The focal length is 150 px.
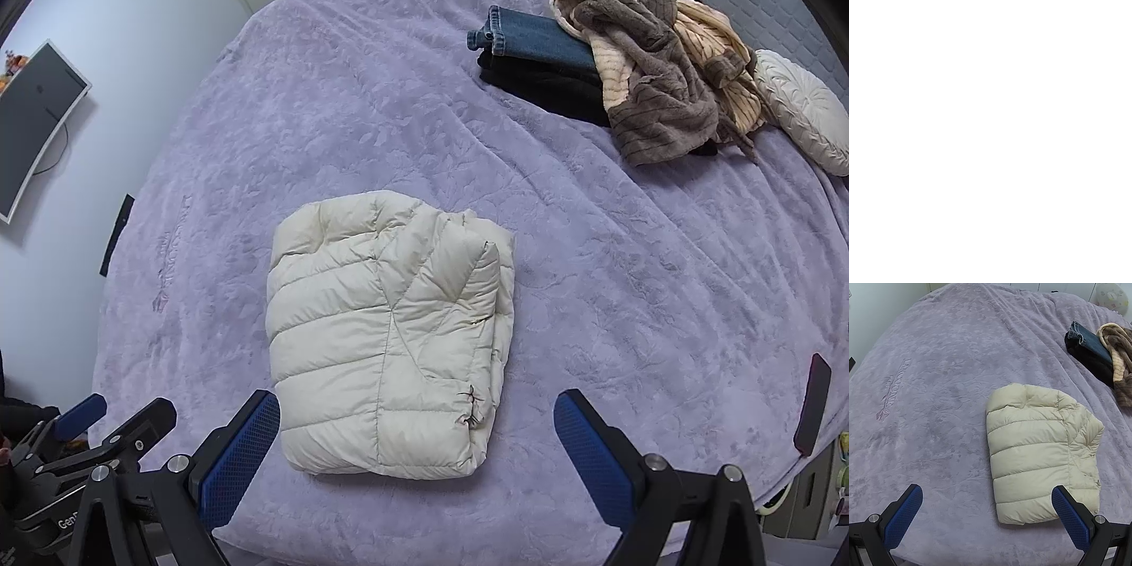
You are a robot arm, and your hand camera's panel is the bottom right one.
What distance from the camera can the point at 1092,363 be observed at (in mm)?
481

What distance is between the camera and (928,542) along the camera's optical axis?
0.761 ft

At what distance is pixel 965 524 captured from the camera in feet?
0.849

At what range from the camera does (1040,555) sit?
0.742ft

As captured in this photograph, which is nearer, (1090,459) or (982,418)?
(1090,459)

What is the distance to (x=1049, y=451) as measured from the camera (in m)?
0.249

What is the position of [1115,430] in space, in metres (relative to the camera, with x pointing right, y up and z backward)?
(0.391, -0.007, -0.365)

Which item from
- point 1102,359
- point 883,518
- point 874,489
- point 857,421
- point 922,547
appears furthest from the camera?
point 1102,359

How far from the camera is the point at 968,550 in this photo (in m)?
0.232

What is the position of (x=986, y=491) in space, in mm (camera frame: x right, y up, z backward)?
(-8, -137, -294)

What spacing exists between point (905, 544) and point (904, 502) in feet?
0.951

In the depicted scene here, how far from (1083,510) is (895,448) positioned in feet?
1.264

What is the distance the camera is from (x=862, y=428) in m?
0.334

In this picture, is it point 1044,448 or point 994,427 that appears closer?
point 1044,448

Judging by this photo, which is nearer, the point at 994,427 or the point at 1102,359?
the point at 994,427

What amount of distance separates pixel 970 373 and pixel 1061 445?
0.318m

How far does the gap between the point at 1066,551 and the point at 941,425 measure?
1.398ft

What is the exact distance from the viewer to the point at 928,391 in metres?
0.396

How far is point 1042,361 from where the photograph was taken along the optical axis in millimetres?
474

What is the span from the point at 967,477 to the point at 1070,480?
203mm

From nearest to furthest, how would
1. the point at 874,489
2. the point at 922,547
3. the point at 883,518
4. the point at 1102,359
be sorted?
the point at 883,518
the point at 922,547
the point at 874,489
the point at 1102,359

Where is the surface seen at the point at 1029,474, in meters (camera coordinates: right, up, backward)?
(0.065, -0.080, -0.235)

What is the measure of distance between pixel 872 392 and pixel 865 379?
0.087m
